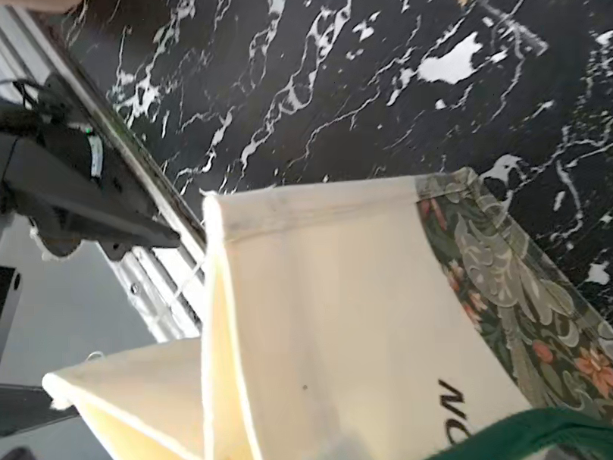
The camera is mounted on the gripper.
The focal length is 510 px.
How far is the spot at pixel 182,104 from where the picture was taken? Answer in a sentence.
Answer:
From the viewpoint of this photo, the spot at pixel 182,104 is 44.2cm away.
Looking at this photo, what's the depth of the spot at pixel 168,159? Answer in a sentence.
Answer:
The spot at pixel 168,159 appears at a camera distance of 45.2cm.
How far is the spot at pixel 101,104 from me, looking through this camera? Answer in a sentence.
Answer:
The picture puts the spot at pixel 101,104 at a depth of 49.7cm.
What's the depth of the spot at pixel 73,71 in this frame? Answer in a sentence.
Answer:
From the viewpoint of this photo, the spot at pixel 73,71 is 51.5cm away.
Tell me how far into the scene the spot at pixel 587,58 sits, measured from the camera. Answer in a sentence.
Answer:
The spot at pixel 587,58 lies at roughly 29.3cm from the camera.
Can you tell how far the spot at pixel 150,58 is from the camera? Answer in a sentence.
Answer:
The z-distance from the camera to the spot at pixel 150,58 is 45.9cm.
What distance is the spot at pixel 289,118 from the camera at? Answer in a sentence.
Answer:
The spot at pixel 289,118 has a depth from the camera of 39.0cm.
